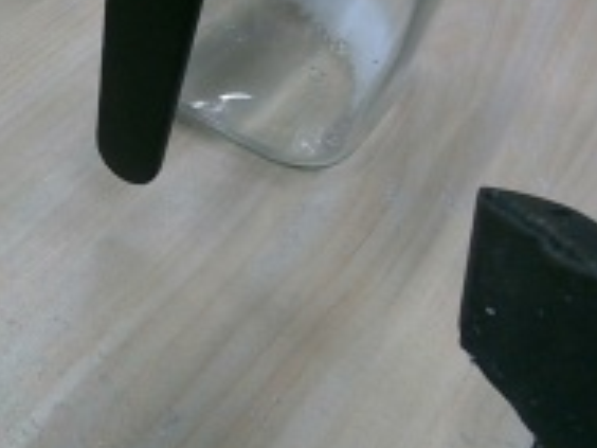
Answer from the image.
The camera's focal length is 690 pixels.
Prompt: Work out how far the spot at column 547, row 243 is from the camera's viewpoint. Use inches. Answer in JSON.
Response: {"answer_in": 3.5}

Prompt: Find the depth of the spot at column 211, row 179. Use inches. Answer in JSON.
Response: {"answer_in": 6.7}

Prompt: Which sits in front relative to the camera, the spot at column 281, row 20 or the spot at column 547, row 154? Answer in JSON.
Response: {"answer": "spot at column 281, row 20"}

